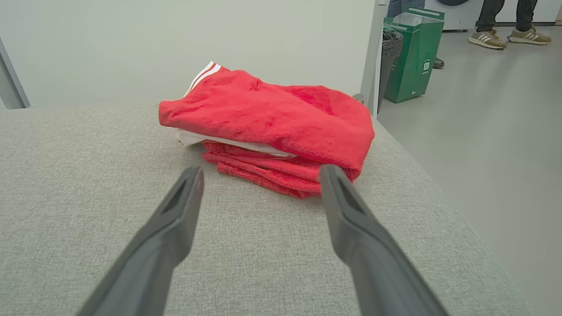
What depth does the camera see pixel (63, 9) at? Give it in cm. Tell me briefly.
The distance between the lens and pixel (63, 9) is 61.6 centimetres.
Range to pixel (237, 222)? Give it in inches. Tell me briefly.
Pixel (237, 222) appears at a camera distance of 10.0 inches.
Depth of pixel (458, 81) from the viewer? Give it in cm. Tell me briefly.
The camera is separated from pixel (458, 81) by 189.0 centimetres.
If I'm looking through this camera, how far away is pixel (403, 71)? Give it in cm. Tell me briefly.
The estimated depth of pixel (403, 71) from the camera is 139.9 centimetres.
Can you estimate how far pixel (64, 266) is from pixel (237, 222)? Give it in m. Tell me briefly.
The segment joining pixel (237, 222) and pixel (64, 266) has a length of 0.138 metres.
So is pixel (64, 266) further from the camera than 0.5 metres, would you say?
No.
